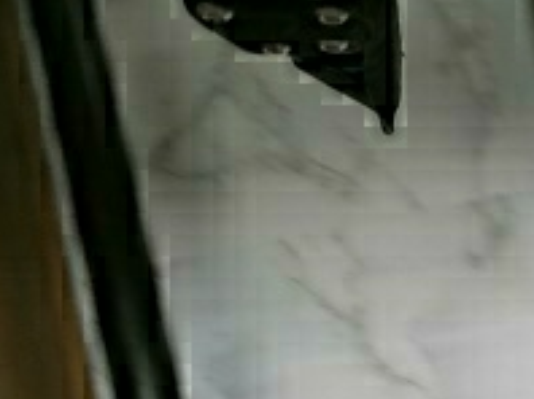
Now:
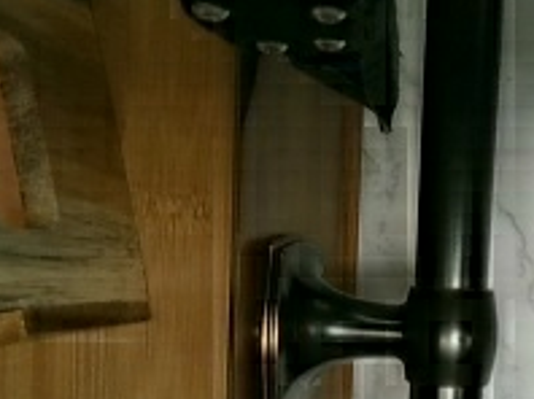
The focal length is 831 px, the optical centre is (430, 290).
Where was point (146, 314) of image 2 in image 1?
out of view
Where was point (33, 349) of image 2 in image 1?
out of view
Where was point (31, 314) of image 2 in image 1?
out of view
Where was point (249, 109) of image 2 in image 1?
out of view
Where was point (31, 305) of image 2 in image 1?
out of view
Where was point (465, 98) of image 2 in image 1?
out of view
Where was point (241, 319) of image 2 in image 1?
out of view
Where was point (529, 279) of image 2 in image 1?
out of view
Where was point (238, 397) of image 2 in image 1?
out of view
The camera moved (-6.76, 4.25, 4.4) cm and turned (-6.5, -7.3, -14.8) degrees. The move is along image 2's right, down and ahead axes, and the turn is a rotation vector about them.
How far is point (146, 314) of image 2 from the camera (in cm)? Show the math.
Match in image 1: out of view, so can't triangulate
Depth by eye: about 19.9 cm
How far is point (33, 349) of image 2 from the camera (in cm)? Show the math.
Match in image 1: out of view, so can't triangulate
Depth by eye: about 20.7 cm
